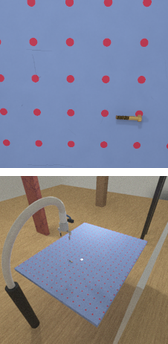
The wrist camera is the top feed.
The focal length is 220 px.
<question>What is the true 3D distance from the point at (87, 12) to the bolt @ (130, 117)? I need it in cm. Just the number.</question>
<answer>15.3</answer>
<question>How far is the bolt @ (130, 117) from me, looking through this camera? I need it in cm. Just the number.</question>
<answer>31.2</answer>
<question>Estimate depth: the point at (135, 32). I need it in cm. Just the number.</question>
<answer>30.1</answer>
